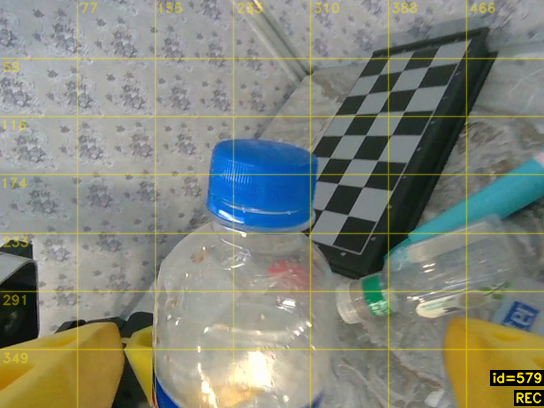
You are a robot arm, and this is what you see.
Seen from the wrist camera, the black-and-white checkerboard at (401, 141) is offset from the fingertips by 0.146 m right.
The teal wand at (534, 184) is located 0.323 m from the end effector's fingertips.
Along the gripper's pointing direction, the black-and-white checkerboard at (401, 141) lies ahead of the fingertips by 0.358 m.
